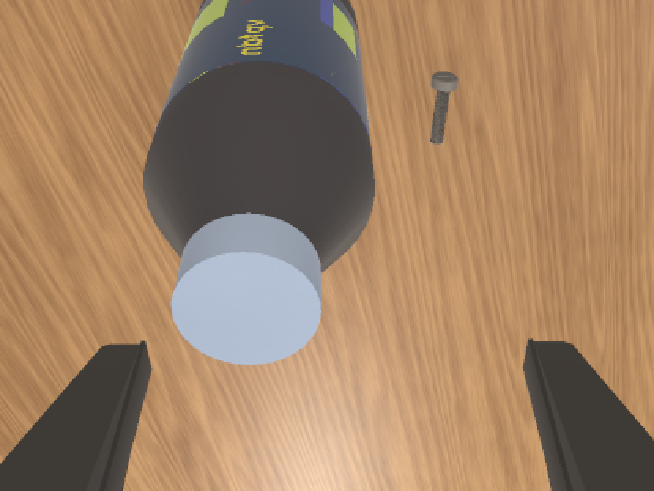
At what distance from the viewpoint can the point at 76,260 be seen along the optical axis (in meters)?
0.334

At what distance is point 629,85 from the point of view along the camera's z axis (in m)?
0.288

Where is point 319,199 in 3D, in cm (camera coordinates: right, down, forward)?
(-0.2, -1.0, 17.3)

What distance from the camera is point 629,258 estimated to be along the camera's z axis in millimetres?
337

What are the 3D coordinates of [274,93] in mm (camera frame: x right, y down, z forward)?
(-12, -34, 178)

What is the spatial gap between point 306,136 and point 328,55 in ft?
0.133

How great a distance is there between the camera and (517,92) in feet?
0.949

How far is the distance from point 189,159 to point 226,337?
0.041 metres

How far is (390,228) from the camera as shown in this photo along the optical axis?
326 millimetres

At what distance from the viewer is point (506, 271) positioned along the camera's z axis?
13.39 inches

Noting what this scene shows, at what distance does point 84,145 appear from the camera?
0.989 feet

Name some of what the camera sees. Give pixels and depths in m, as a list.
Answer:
- bottle (262,159): 0.170 m

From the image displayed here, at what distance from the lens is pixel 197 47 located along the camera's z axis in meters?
0.212
